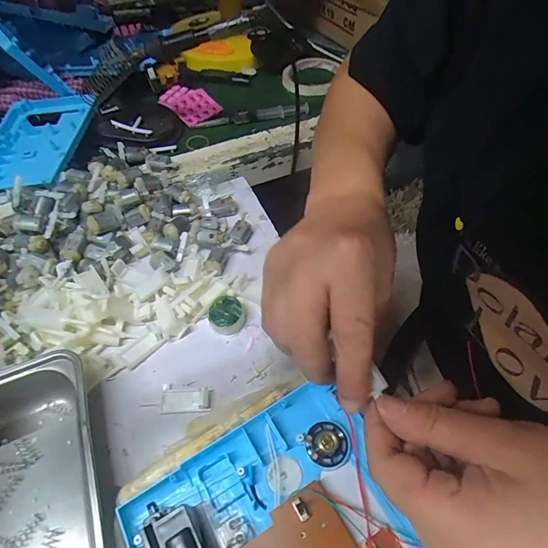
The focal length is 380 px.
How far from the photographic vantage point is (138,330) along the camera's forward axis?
34.8 cm

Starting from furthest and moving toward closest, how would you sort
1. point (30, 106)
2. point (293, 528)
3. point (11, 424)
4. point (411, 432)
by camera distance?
point (30, 106)
point (11, 424)
point (293, 528)
point (411, 432)

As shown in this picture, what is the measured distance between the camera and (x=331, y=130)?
340mm

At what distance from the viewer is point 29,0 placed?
0.582 meters

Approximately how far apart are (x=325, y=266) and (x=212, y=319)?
175mm

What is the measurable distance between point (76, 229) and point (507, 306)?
384 millimetres

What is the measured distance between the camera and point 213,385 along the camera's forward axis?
319 millimetres

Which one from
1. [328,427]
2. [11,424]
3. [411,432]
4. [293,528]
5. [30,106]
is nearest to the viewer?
[411,432]

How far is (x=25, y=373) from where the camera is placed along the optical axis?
0.946ft

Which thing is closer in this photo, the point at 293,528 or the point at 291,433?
the point at 293,528

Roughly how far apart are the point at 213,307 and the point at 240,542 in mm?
180

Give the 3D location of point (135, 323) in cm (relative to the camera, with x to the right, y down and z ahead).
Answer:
(-12.9, 4.6, 35.0)

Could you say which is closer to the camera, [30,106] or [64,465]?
[64,465]

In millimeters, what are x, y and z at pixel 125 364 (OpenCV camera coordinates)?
(-129, 79, 329)

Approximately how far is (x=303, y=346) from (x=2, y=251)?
13.46 inches

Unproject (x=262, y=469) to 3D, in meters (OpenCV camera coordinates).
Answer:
(-0.008, 0.132, 0.254)

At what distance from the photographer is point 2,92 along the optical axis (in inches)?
21.66

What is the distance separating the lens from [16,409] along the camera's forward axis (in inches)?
11.85

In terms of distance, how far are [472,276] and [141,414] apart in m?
0.264

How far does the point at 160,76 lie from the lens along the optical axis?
562mm

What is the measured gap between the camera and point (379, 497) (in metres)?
0.244

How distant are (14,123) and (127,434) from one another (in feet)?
1.504
